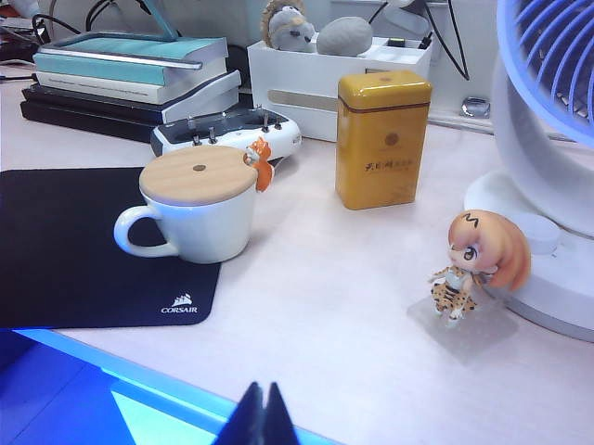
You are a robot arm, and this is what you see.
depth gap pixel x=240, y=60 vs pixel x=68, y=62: 4.2 inches
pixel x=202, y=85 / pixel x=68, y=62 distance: 8.3 inches
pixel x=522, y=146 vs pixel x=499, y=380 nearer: pixel x=499, y=380
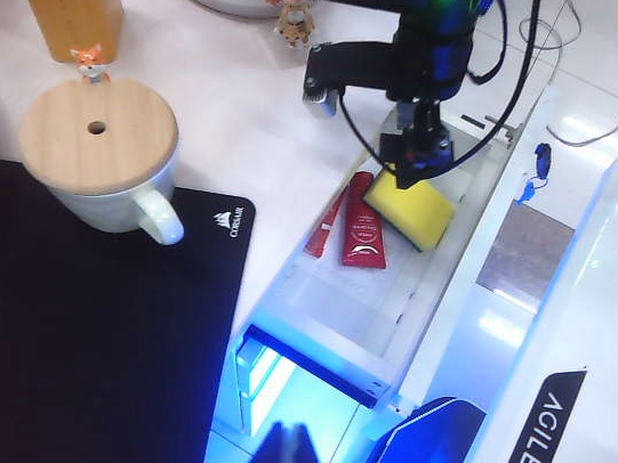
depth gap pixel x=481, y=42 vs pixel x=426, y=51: 50.5 inches
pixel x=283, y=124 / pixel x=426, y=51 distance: 6.6 inches
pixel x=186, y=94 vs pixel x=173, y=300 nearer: pixel x=173, y=300
